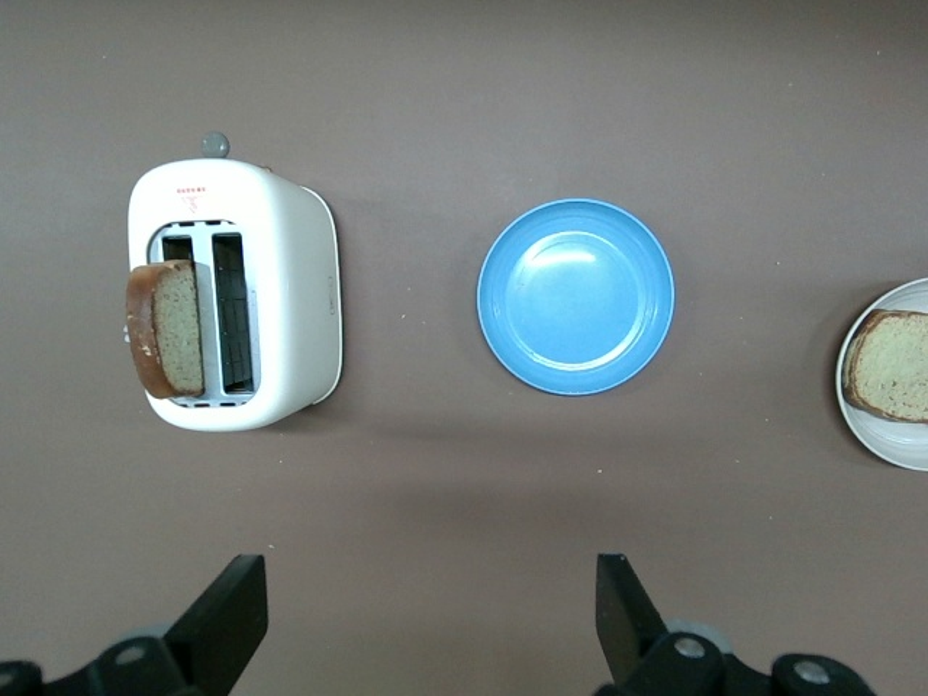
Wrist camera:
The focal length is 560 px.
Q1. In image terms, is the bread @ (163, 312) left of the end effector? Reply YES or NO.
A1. YES

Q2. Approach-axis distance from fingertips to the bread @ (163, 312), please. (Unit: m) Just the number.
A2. 0.248

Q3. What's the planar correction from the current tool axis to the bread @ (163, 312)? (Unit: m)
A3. left 0.212, then up 0.071

